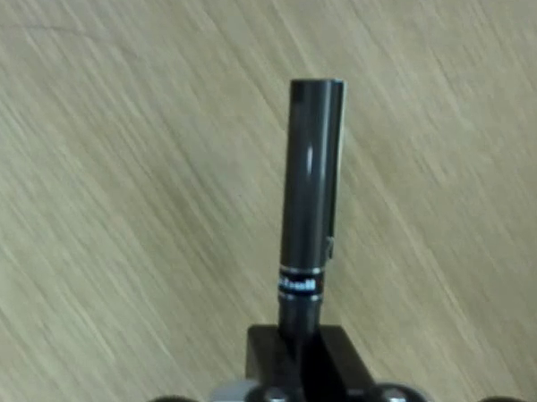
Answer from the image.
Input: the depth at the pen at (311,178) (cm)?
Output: ~14.6 cm.
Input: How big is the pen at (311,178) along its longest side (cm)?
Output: ~6.3 cm.
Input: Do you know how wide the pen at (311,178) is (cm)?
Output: ~1.2 cm.
